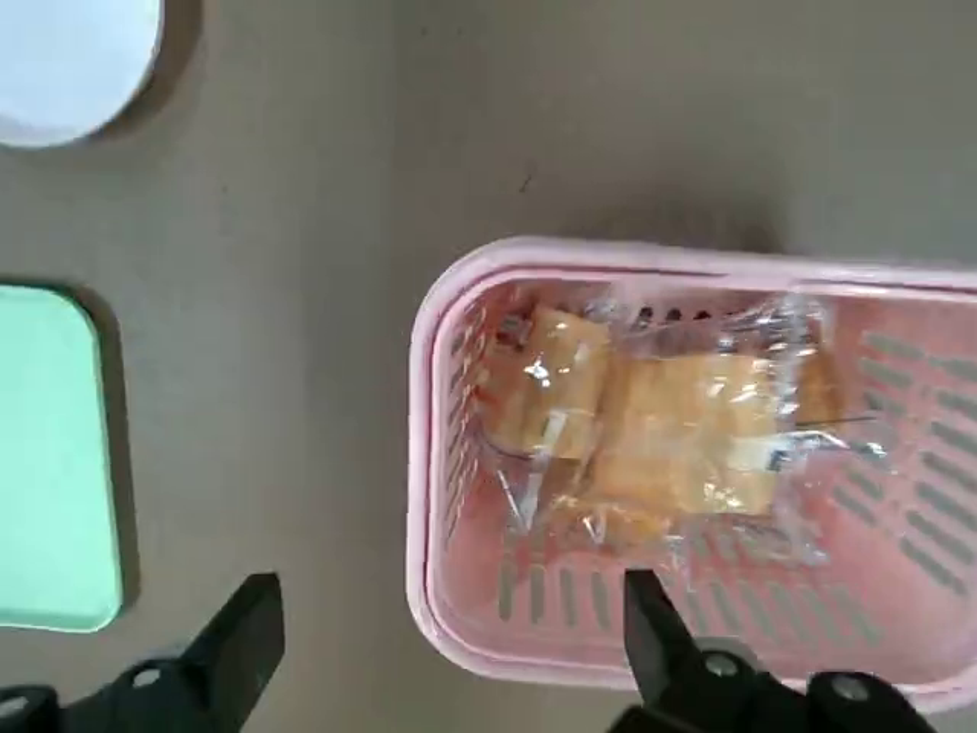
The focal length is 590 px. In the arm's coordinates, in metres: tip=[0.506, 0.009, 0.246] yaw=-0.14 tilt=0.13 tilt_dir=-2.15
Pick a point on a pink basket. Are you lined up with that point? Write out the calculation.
Pink basket: at (913, 610)
Where the gripper would land: (491, 404)
Error right in the picture ≈ 0.216 m
Error up in the picture ≈ -0.100 m
Picture right, in the arm's axes = (cos(yaw), sin(yaw)) = (cos(-0.14), sin(-0.14)) = (0.990, -0.140)
Picture up, in the arm's axes = (-sin(yaw), cos(yaw)) = (0.140, 0.990)
Move = error right × picture right + error up × picture up = 0.216 × (0.990, -0.140) + (-0.100) × (0.140, 0.990) = (0.200, -0.129) m
Goal = tip + move = (0.506, 0.009) + (0.200, -0.129) = (0.706, -0.120) m
Length of the move = √(0.200² + (-0.129)²) = 0.238 m
Lined up (within 0.02 m)? 0.238 ≥ 0.02, so no
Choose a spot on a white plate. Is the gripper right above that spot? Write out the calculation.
White plate: at (77, 57)
Where the gripper would land: (491, 404)
Error right in the picture ≈ -0.256 m
Error up in the picture ≈ 0.193 m
Picture right, in the arm's axes = (cos(yaw), sin(yaw)) = (cos(-0.14), sin(-0.14)) = (0.990, -0.140)
Picture up, in the arm's axes = (-sin(yaw), cos(yaw)) = (0.140, 0.990)
Move = error right × picture right + error up × picture up = -0.256 × (0.990, -0.140) + 0.193 × (0.140, 0.990) = (-0.226, 0.227) m
Goal = tip + move = (0.506, 0.009) + (-0.226, 0.227) = (0.280, 0.236) m
Length of the move = √((-0.226)² + 0.227²) = 0.320 m
Lined up (within 0.02 m)? 0.320 ≥ 0.02, so no
